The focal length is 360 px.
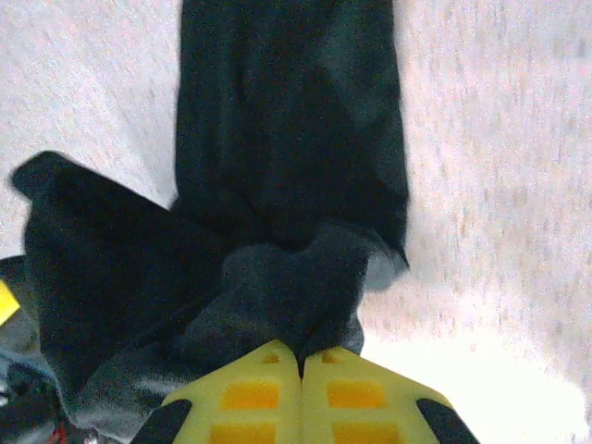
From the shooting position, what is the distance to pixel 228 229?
0.286 meters

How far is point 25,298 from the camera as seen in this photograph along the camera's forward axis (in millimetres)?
183

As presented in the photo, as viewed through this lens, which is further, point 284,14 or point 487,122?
point 284,14

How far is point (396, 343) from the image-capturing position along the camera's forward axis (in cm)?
23.5

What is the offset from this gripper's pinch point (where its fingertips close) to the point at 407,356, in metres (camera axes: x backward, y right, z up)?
(-0.139, 0.069, -0.050)

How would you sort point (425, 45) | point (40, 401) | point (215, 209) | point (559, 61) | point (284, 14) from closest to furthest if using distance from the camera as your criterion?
1. point (559, 61)
2. point (425, 45)
3. point (284, 14)
4. point (215, 209)
5. point (40, 401)

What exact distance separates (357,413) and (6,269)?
0.199 m

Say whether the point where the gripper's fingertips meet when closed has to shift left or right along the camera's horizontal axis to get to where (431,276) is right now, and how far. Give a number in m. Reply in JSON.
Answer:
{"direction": "right", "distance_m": 0.081}

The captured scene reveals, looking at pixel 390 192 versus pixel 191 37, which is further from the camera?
pixel 191 37

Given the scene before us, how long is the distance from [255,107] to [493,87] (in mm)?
159

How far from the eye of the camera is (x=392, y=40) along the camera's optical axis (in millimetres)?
224

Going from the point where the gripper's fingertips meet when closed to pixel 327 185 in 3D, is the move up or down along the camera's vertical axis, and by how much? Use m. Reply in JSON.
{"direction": "up", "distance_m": 0.062}

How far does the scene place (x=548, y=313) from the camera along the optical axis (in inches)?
7.63

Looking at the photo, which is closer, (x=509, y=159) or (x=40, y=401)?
(x=509, y=159)

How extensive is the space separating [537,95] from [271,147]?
0.546 ft

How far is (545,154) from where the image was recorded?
0.190 metres

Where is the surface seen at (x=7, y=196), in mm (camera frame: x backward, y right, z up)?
(-470, -380, 38)

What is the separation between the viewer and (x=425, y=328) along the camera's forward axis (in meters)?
0.226

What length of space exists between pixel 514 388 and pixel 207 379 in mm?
204

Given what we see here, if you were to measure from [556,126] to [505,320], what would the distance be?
4.28 inches

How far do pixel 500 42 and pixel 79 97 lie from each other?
39.4cm

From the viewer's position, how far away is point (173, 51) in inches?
12.36

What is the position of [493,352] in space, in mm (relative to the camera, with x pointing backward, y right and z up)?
(-208, 114, -74)

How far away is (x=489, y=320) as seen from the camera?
0.682 ft

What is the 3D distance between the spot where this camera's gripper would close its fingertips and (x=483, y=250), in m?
0.157

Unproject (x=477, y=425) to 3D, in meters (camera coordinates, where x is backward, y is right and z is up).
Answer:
(-0.214, 0.108, -0.120)

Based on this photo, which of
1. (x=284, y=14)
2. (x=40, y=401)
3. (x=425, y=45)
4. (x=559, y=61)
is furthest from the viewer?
(x=40, y=401)
